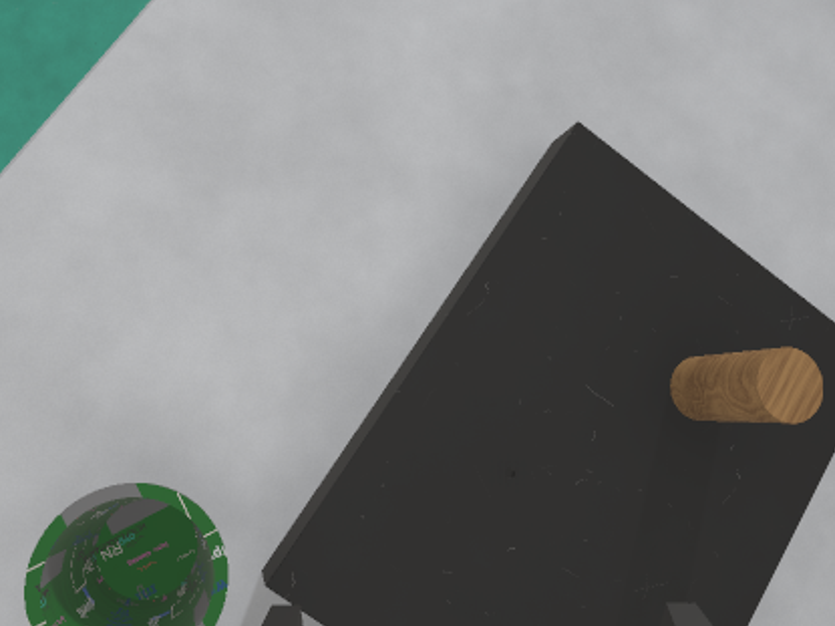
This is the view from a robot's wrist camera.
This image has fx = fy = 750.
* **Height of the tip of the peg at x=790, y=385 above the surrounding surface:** 2.0 inches
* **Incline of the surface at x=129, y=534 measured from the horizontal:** 0 deg
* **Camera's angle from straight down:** 16 deg
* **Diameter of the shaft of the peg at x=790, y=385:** 1.0 inches
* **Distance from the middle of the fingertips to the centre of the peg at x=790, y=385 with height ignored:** 6.0 inches
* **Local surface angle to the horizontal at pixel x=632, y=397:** 0 deg
